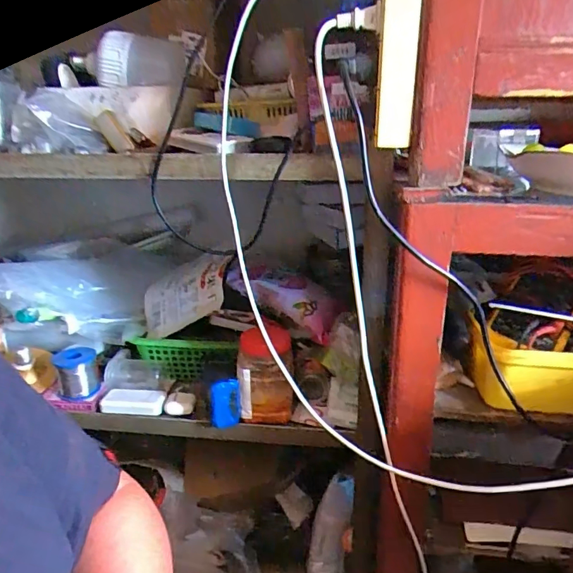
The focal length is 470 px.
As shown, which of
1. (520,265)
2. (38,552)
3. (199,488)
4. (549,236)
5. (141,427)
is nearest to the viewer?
(38,552)

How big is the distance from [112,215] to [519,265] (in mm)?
868

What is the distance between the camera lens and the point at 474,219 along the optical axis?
17.13 inches

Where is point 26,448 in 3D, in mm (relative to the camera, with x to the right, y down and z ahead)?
(-147, 91, 264)

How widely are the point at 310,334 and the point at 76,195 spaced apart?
706 mm

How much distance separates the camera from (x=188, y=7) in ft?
2.18

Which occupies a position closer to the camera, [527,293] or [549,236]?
[549,236]

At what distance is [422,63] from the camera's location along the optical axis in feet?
1.47

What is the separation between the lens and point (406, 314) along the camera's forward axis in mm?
484

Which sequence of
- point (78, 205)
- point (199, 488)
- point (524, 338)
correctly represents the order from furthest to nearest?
1. point (78, 205)
2. point (199, 488)
3. point (524, 338)

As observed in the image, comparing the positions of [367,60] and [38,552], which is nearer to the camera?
[38,552]

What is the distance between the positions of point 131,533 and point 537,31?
54.1 centimetres

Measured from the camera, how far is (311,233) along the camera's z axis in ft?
3.04

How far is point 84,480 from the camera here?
1.056ft

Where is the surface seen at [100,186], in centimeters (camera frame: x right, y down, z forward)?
(-42.1, -22.5, 105.6)

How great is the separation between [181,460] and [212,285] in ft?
1.26

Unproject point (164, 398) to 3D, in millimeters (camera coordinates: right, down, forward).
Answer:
(-187, 170, 714)

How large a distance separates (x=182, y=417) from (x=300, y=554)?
14.70 inches

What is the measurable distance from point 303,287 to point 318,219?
160mm

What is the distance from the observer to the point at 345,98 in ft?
1.65

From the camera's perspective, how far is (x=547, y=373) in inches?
19.76

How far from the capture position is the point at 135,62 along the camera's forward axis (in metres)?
0.65

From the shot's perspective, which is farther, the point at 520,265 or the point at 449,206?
the point at 520,265
